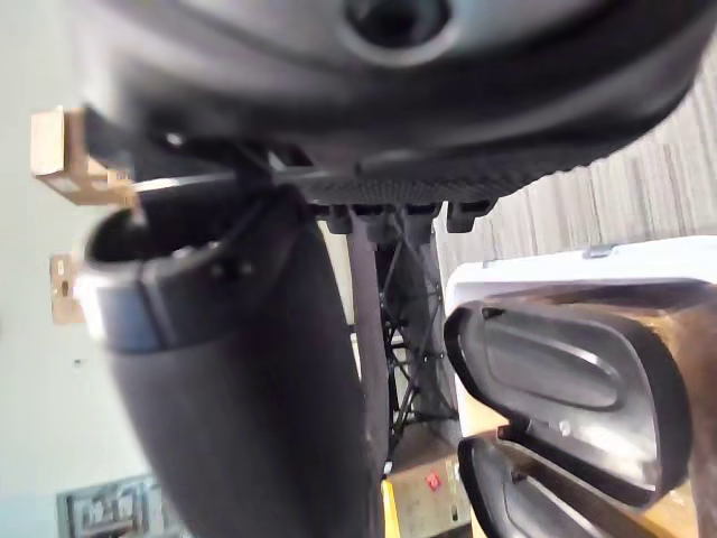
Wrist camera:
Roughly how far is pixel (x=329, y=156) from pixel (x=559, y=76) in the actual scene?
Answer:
3 centimeters
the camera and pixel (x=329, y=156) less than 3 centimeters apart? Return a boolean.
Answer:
false
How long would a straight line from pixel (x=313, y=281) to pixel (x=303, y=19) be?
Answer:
4 centimeters
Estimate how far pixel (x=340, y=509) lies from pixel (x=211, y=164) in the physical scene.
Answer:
7 centimeters
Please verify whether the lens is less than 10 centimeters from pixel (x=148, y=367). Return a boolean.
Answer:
true
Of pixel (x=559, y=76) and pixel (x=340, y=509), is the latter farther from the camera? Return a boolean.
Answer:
true
